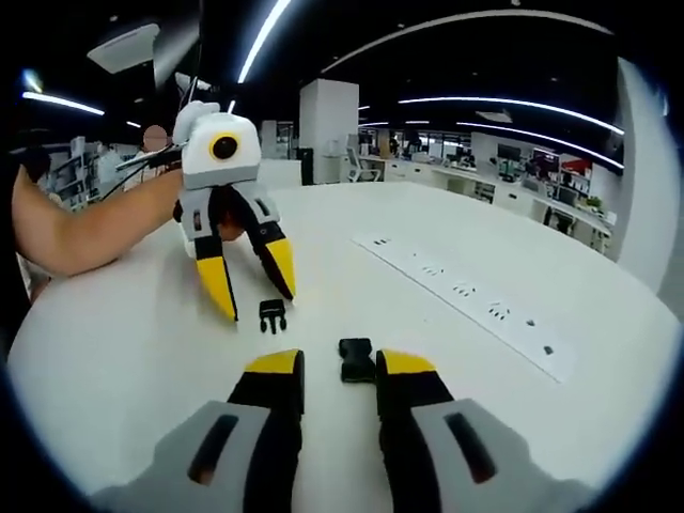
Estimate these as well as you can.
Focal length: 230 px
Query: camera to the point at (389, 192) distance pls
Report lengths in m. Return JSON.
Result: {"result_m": 0.60}
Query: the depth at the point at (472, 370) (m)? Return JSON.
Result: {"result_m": 0.11}
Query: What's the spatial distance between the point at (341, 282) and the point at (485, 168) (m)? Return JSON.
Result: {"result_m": 4.43}
